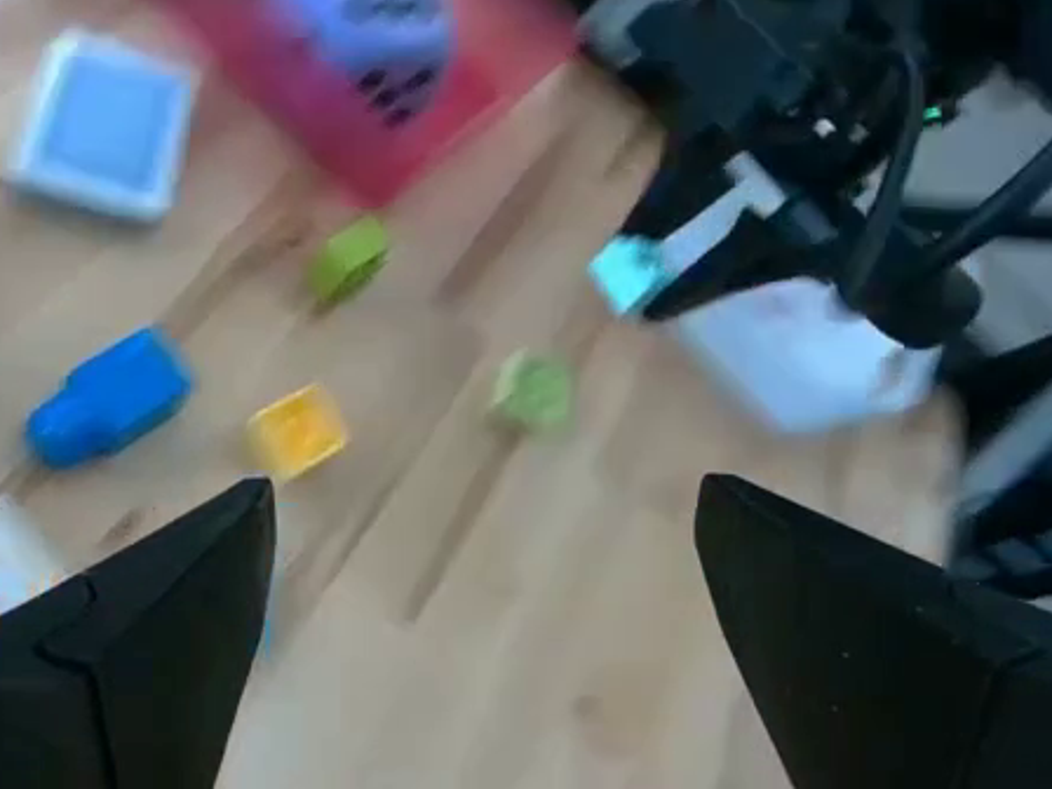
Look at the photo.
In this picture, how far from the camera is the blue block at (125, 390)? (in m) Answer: Around 0.300 metres.
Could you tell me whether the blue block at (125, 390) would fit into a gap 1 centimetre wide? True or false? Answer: False.
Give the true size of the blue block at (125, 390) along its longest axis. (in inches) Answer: Estimated 2.5 inches.
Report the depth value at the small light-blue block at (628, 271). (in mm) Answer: Looks like 356 millimetres.
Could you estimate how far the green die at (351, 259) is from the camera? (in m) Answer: 0.373 metres.
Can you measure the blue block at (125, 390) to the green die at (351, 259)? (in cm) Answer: Somewhere around 12.7 centimetres.
